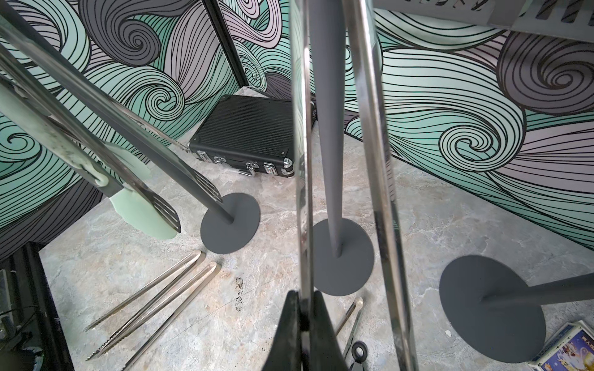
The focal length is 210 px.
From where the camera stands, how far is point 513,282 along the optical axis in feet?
1.16

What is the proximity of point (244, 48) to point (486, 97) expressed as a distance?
0.65 metres

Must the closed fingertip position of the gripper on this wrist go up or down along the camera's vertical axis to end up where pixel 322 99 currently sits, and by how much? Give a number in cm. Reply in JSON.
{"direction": "up", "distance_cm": 10.5}

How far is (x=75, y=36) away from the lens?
453mm

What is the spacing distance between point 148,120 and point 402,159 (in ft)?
2.42

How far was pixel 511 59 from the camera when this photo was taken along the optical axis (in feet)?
0.96

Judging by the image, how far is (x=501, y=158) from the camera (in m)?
0.39

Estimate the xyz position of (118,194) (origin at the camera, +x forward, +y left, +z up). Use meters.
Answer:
(0.234, 0.207, -0.012)

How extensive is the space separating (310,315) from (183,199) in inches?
21.66

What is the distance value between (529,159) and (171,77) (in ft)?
2.84

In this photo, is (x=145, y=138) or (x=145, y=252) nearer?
(x=145, y=138)

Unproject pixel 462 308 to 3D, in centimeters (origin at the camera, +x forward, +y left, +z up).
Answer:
(34.2, -26.3, -19.2)

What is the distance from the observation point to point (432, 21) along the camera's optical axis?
32.2cm

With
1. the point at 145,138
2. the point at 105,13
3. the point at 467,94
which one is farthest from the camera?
the point at 105,13

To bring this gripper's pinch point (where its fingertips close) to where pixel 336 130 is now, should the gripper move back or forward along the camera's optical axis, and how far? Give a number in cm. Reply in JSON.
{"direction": "forward", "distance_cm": 7.2}

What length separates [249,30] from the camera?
23.70 inches

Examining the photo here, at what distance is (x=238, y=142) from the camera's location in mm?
534

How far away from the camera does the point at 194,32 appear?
61.8 centimetres

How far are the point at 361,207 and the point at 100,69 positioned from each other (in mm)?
696

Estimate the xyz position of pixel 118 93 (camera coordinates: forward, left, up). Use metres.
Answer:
(0.552, 0.489, 0.222)

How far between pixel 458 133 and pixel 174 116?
30.86 inches

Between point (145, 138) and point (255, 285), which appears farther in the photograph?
point (255, 285)

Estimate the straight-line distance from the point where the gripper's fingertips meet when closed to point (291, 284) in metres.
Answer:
0.33

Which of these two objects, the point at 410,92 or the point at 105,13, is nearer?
the point at 410,92

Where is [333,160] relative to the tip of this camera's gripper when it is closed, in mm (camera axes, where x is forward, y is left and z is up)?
(101, -29, 70)

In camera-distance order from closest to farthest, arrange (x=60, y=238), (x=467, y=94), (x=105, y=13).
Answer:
(x=467, y=94), (x=105, y=13), (x=60, y=238)

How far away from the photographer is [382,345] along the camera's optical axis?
0.33 meters
